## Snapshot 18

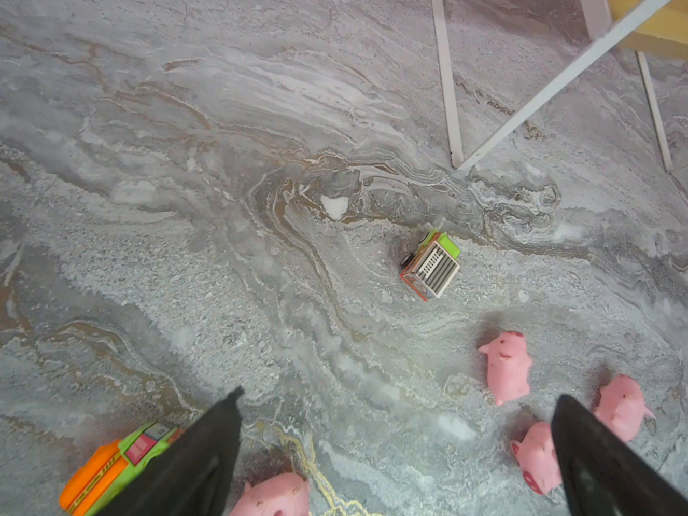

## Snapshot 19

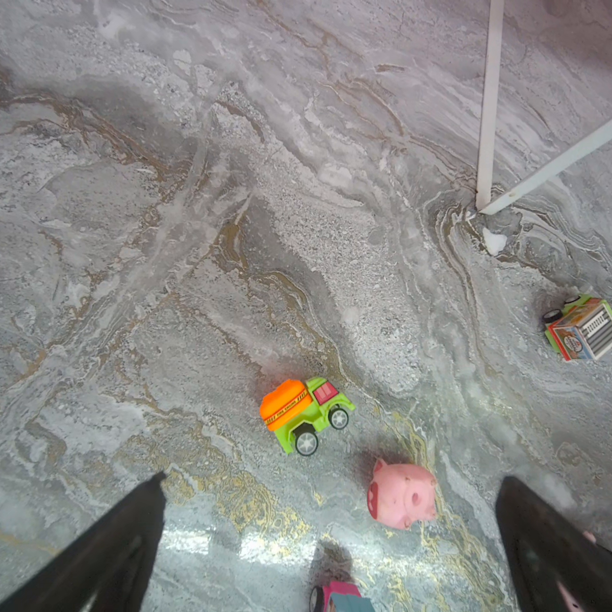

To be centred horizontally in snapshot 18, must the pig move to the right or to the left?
left

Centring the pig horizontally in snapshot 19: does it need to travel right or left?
left

